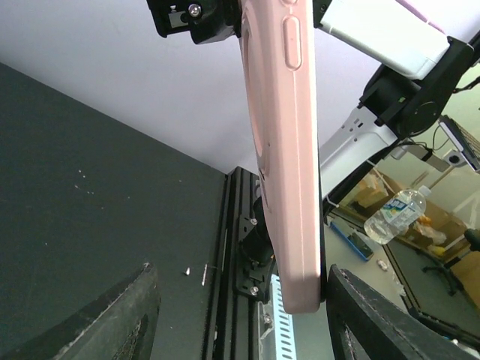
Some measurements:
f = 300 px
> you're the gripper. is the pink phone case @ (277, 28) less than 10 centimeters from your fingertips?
yes
